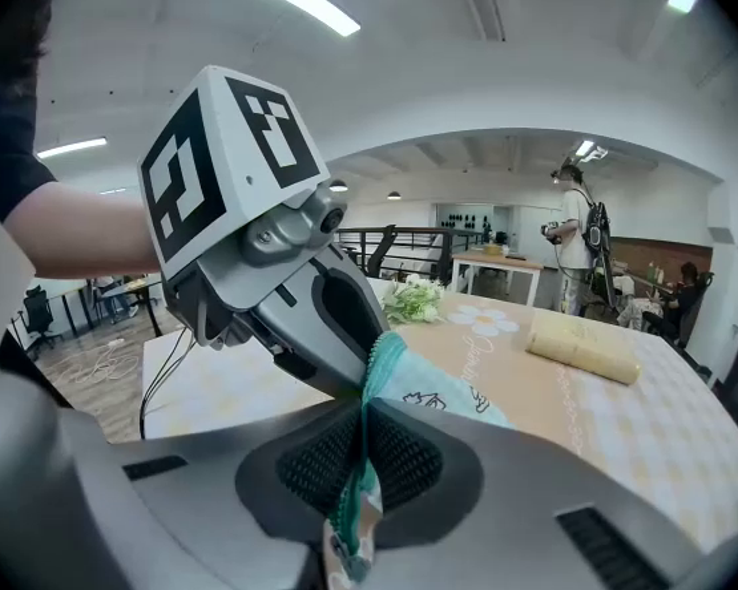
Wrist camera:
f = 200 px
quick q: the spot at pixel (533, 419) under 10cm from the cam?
No.
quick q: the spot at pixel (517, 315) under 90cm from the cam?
Yes.
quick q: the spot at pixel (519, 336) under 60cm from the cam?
Yes.
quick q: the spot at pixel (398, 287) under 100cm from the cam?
Yes.
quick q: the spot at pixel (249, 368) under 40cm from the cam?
Yes.
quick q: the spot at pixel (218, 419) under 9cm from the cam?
No.
